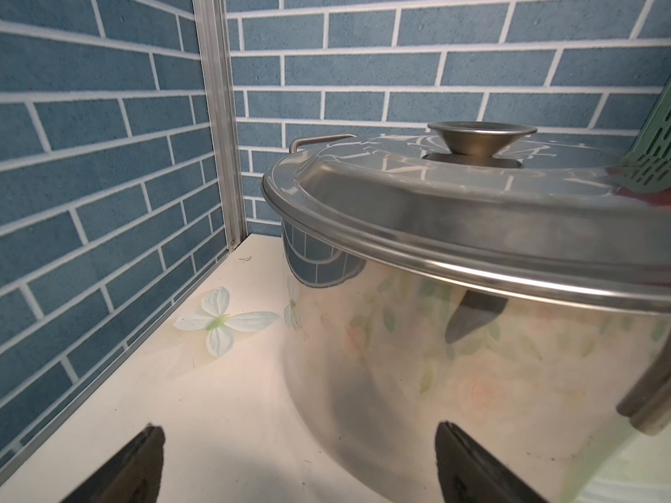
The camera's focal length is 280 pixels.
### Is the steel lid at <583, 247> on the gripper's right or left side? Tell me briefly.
It's right for the steel lid at <583, 247>.

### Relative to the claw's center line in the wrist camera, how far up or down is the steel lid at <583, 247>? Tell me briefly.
Approximately 2.0 inches up.

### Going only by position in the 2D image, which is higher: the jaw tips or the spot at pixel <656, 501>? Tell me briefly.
The jaw tips are higher in the 2D image.

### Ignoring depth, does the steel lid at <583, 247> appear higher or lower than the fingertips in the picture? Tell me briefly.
In the picture, the steel lid at <583, 247> appears higher than the fingertips.

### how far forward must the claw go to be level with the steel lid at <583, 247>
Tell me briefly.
1.0 inches in the pointing direction.

